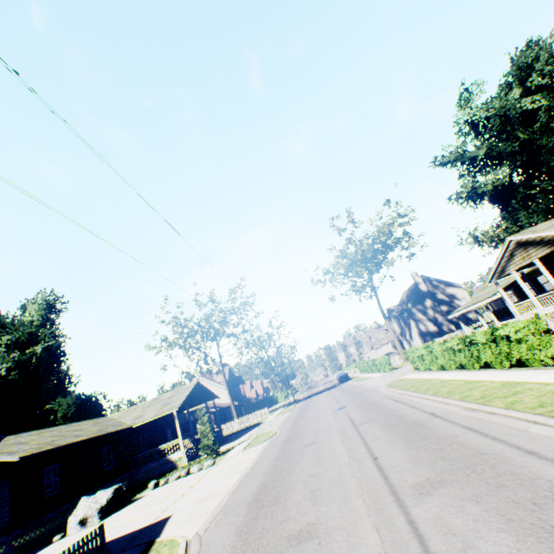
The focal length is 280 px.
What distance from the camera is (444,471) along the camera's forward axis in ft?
19.4

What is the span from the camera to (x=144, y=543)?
8.47 m

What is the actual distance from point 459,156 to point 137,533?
64.3m

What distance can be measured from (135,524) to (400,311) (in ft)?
156

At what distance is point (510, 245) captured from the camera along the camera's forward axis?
21.8 metres

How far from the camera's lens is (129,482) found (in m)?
23.5

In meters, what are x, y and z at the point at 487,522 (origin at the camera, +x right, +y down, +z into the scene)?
(3.07, 3.58, 4.04)

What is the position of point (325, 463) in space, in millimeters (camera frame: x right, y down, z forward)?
(1657, 6319, 9383)

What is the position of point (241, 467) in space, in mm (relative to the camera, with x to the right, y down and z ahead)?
(-1741, 9437, 13758)

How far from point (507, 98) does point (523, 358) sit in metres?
50.8

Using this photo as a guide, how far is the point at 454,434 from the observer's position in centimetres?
761

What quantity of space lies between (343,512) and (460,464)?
2720 mm

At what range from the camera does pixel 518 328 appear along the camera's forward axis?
10594 mm

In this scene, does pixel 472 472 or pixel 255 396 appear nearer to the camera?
pixel 472 472

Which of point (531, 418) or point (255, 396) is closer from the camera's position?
point (531, 418)

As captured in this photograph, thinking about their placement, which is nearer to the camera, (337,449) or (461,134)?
(337,449)

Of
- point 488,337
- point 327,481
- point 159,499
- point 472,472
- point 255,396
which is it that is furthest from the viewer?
point 255,396

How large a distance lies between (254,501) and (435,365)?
16074 millimetres

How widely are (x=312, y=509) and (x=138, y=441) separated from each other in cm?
2598

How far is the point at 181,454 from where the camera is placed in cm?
2378

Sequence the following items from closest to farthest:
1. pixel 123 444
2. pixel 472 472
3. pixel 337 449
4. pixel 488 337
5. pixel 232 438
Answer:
pixel 472 472 → pixel 337 449 → pixel 488 337 → pixel 123 444 → pixel 232 438

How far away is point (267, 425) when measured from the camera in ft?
89.8

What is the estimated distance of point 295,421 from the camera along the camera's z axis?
75.0 ft
